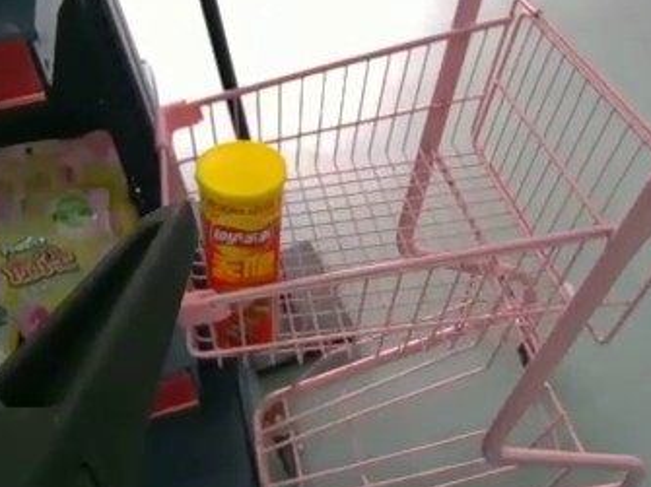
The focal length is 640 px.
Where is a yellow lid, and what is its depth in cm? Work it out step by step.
Position in the image: (241, 167)
Opposite edges: (197, 169), (286, 169)
Size in the image = 286 − 197 = 89 px
Physical size ≈ 6.7 cm
Distance = focal length × physical size ÷ size in the image = 640 × 6.7 ÷ 89 = 48.2 cm
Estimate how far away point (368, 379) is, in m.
1.287
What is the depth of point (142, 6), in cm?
236.1
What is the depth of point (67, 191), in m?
0.654
